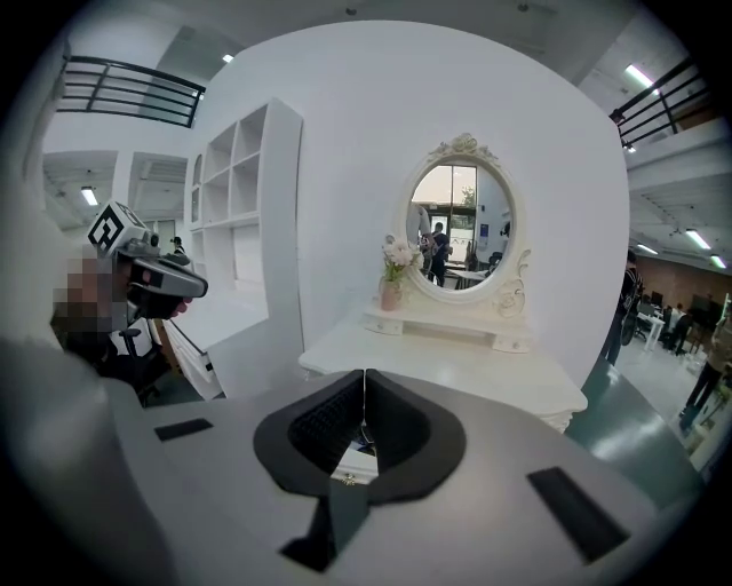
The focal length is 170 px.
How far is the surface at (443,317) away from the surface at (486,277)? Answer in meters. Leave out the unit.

0.262

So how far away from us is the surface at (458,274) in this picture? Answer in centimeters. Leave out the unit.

69.8

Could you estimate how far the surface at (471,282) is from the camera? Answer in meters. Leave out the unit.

0.687

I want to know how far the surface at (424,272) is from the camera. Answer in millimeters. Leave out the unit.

739

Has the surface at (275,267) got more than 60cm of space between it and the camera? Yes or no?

yes

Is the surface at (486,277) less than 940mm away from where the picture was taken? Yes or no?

yes

